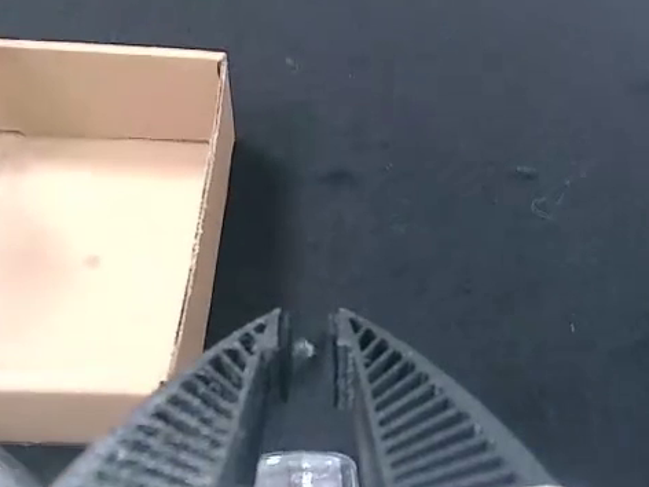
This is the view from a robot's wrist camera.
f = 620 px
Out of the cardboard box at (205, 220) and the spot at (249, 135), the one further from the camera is the spot at (249, 135).
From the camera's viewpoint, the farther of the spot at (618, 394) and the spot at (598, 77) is the spot at (598, 77).
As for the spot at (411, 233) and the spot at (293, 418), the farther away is the spot at (411, 233).
